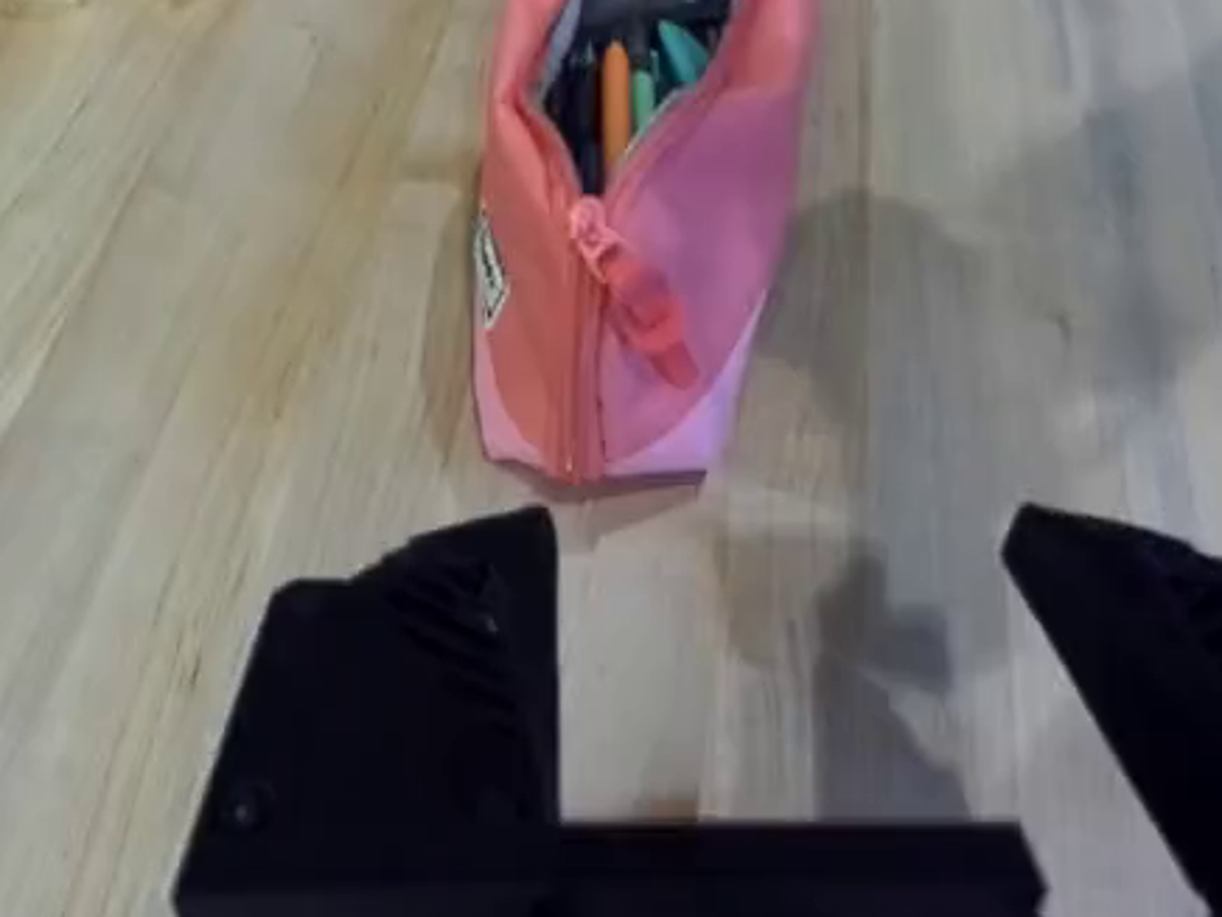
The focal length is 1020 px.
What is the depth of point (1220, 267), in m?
0.404
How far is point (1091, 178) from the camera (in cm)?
42.2
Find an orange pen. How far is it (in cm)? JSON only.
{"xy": [612, 96], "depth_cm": 35.3}
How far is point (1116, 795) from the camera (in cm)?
29.6
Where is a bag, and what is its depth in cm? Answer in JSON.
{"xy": [626, 273], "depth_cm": 26.4}
